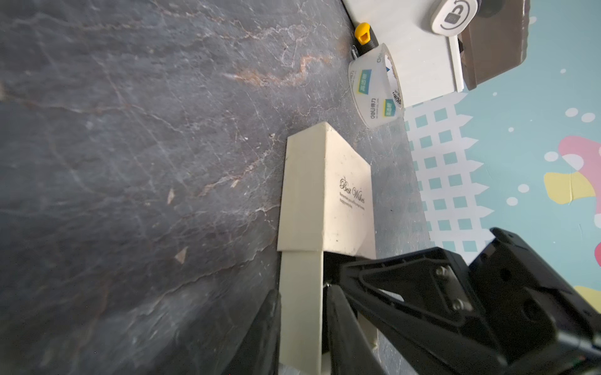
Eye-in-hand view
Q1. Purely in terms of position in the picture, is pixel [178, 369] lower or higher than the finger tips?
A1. lower

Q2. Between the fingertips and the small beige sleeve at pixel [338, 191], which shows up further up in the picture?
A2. the small beige sleeve at pixel [338, 191]

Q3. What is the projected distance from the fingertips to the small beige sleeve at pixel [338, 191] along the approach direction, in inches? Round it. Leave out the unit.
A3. 2

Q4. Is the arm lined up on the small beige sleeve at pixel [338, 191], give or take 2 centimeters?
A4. no

